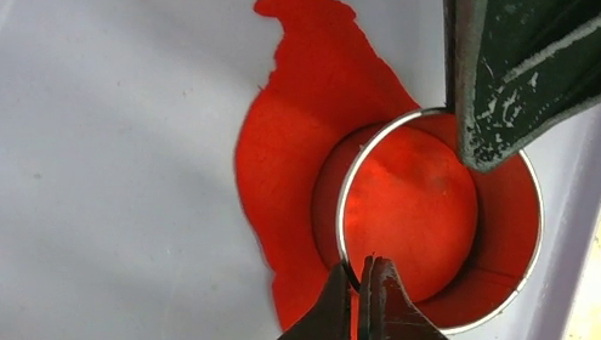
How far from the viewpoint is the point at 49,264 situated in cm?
15.6

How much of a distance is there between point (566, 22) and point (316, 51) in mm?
82

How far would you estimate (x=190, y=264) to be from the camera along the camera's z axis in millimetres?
166

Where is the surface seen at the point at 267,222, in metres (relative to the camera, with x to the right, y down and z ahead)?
(-0.010, 0.017, 0.172)

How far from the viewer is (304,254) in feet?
0.569

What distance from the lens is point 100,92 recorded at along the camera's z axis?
16.1 cm

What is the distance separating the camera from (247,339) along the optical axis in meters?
0.170

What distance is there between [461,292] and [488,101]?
72 mm

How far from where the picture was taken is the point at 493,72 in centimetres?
13.1

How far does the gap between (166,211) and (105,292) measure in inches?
1.15

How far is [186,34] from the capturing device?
167 millimetres

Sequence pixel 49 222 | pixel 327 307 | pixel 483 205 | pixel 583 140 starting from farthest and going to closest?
pixel 583 140 > pixel 483 205 > pixel 49 222 > pixel 327 307

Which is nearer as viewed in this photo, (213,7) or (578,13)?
(578,13)

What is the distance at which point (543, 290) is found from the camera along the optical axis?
0.668 feet

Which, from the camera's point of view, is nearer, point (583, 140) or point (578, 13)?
point (578, 13)

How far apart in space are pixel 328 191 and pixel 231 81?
1.82 inches

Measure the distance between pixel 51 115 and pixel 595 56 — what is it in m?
0.148

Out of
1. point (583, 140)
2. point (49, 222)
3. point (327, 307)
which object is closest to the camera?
point (327, 307)

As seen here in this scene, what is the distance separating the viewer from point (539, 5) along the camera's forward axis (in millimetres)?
117

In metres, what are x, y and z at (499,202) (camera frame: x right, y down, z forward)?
(0.070, 0.011, 0.178)

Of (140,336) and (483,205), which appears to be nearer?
(140,336)

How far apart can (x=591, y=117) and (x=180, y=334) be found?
7.21 inches

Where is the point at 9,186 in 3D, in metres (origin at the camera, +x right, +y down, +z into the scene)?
(-0.079, 0.005, 0.154)
